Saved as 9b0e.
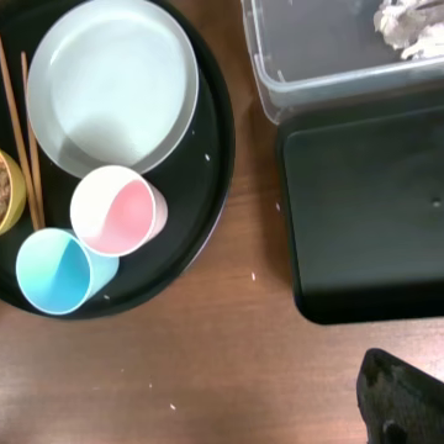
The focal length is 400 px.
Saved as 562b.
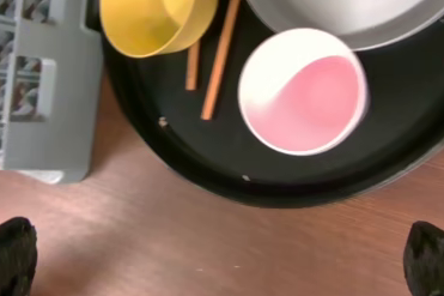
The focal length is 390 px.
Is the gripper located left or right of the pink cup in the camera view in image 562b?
left
